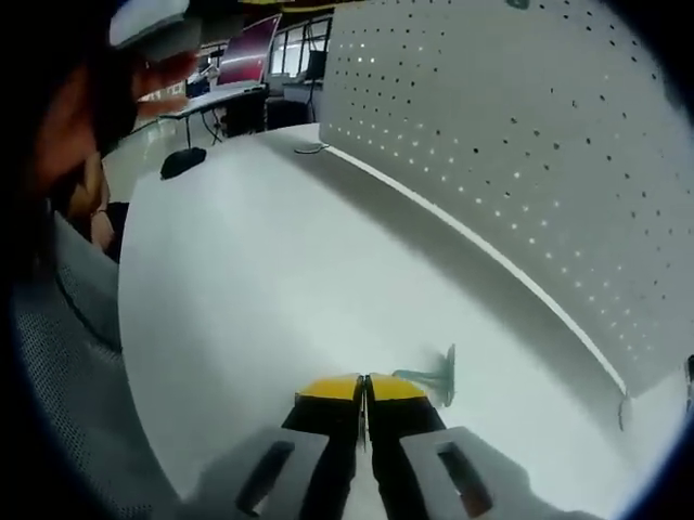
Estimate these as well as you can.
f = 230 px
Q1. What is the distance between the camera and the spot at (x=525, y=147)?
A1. 6.3 inches

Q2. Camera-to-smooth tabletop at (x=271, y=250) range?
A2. 8.1 inches

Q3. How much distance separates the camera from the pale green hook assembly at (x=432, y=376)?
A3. 5.7 inches

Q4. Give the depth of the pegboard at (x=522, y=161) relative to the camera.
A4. 6.7 inches

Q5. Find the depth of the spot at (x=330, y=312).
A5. 6.7 inches

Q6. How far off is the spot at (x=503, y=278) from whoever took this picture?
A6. 8.8 inches

